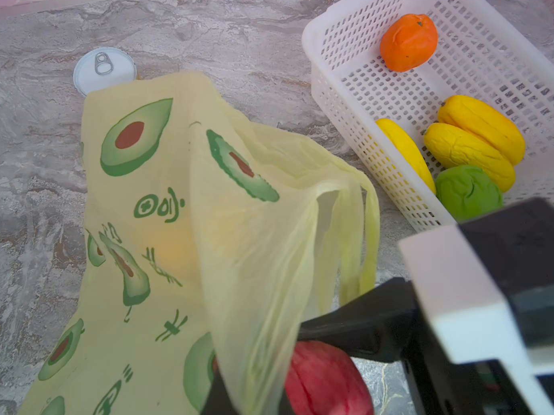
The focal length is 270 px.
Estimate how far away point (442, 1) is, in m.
0.398
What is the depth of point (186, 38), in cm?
43.7
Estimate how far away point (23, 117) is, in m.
0.375
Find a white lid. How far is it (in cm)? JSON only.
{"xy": [105, 67], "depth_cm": 34.0}
